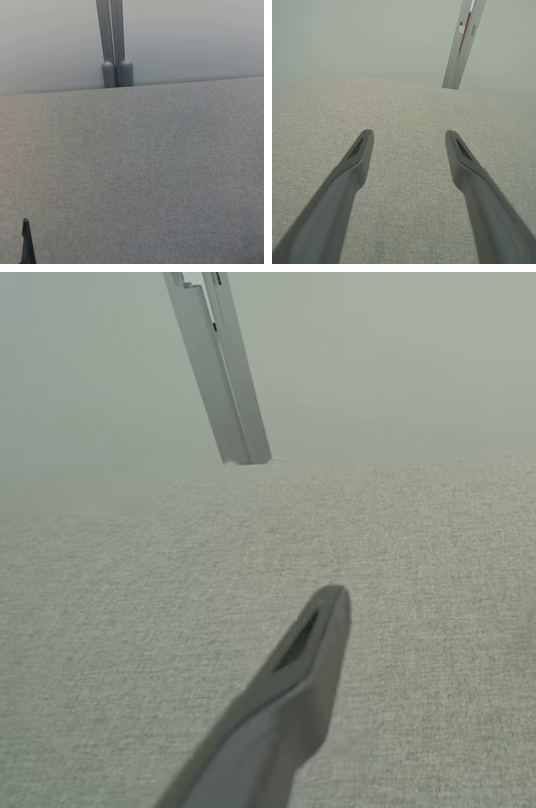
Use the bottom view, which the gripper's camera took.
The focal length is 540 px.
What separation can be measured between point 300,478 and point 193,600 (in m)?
0.15

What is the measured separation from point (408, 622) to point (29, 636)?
19.1 centimetres

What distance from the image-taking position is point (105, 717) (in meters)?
0.25

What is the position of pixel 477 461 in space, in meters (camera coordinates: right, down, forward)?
(0.158, -0.062, 0.391)

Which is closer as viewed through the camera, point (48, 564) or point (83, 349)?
point (48, 564)

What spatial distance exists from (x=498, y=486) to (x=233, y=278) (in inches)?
18.67

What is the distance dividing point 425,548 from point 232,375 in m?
0.52

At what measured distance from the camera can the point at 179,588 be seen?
1.038ft

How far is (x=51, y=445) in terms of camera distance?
882 mm

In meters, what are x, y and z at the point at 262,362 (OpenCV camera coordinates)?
(-0.005, -0.227, 0.725)

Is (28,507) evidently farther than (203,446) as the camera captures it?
No

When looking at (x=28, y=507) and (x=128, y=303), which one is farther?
(x=128, y=303)

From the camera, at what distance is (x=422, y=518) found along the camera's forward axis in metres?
0.33

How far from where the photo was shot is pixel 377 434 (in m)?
0.73

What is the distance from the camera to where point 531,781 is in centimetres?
16.9

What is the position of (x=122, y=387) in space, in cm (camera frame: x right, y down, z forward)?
(-18.3, -20.2, 79.9)

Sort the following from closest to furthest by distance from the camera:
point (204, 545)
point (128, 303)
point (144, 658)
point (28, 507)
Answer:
1. point (144, 658)
2. point (204, 545)
3. point (28, 507)
4. point (128, 303)

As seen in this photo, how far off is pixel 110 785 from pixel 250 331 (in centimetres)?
60.3

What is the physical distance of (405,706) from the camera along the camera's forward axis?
0.21 meters

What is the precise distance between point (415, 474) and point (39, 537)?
0.26 m

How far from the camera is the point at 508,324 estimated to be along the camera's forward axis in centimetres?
60.1

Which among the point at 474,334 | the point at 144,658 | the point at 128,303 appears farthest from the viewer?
the point at 128,303

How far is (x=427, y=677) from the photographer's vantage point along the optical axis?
21.7 centimetres
